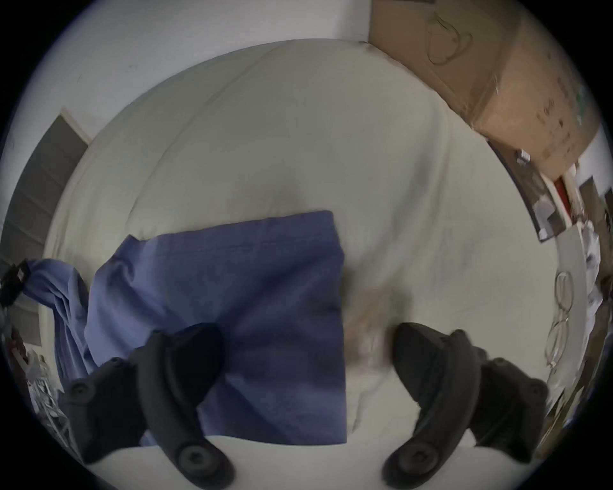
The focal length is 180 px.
**How far does the spot at pixel (376, 285) lie from the point of view of this shot?**
9.2 cm

**Tell me the distance from the viewpoint to the spot at pixel (334, 388).**
7.3 cm

**depth of the spot at pixel (441, 113)**
14.9 cm

**how much further is the spot at pixel (415, 109) than the spot at pixel (304, 175) from the cam**
3.1 cm

